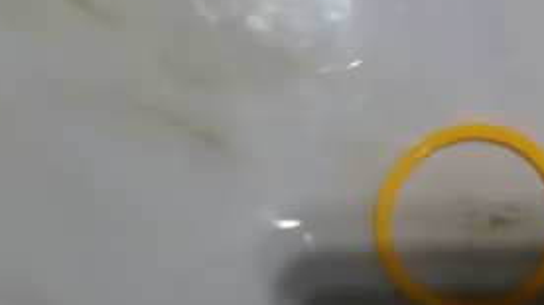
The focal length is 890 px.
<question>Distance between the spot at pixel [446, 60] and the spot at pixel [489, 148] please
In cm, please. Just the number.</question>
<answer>3.0</answer>
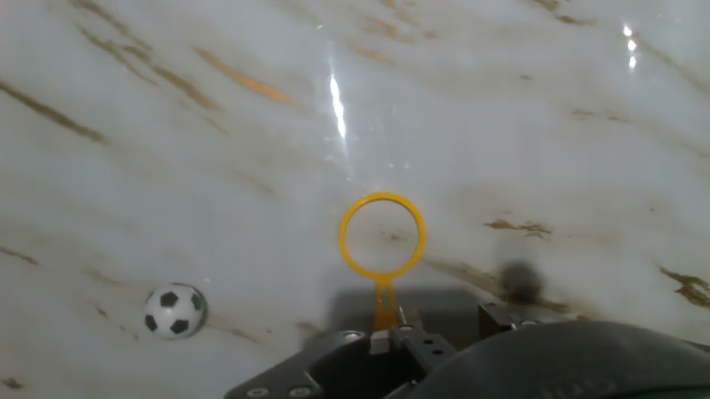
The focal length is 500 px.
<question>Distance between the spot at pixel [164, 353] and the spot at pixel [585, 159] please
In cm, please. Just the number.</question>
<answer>31.6</answer>
